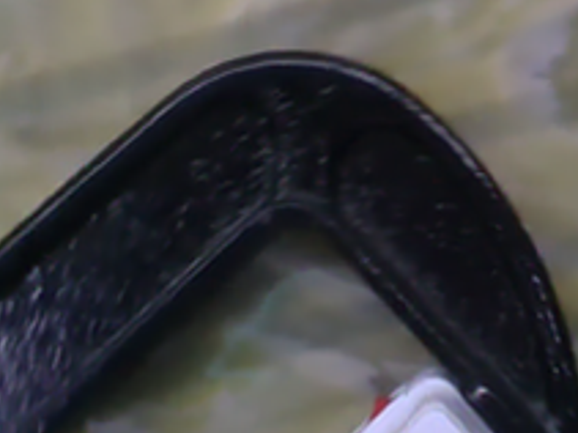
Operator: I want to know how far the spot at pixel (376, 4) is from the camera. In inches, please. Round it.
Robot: ~13in.
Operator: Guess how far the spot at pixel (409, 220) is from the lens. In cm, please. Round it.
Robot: ~31cm.
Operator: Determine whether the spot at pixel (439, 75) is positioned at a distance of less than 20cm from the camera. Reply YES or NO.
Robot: NO.
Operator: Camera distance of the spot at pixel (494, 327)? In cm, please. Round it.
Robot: ~30cm.
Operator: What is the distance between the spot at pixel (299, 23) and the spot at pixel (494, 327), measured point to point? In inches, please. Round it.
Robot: ~4in.
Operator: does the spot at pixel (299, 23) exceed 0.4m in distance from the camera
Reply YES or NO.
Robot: NO.
